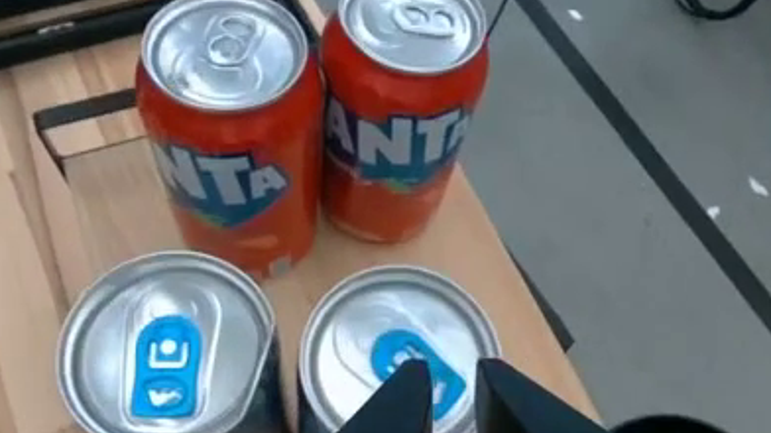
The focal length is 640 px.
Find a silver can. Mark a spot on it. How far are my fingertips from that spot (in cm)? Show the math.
Where the fingertips would meet: at (459, 384), depth ≈ 10.9 cm
Silver can: at (170, 374), depth ≈ 15.2 cm
Ahead = object depth - fingertip depth = 15.2 - 10.9 = 4.3 cm
Right of the fingertips ≈ -6.4 cm
Down from the fingertips ≈ 0.5 cm
Distance = sqrt(ahead^2 + right^2 + down^2) = sqrt(4.3^2 + (-6.4)^2 + 0.5^2) = 7.7 cm
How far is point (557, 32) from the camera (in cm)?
186.6
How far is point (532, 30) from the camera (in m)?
1.86
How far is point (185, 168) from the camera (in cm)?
22.2
